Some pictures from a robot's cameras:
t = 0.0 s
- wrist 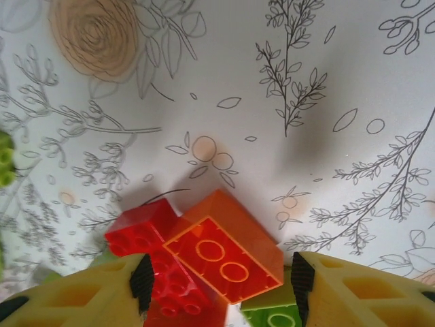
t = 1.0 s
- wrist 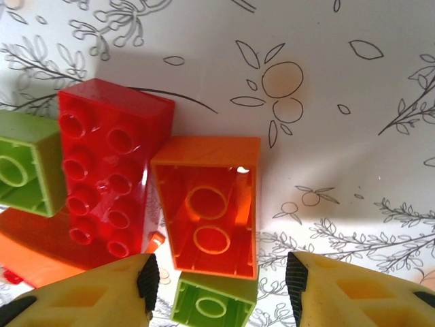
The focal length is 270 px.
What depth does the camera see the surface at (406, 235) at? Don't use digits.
ten centimetres

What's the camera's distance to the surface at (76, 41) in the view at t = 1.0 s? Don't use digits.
nine centimetres

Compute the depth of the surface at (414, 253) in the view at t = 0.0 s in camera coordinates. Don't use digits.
twelve centimetres

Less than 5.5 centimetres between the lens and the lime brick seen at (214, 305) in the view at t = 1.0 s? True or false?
false

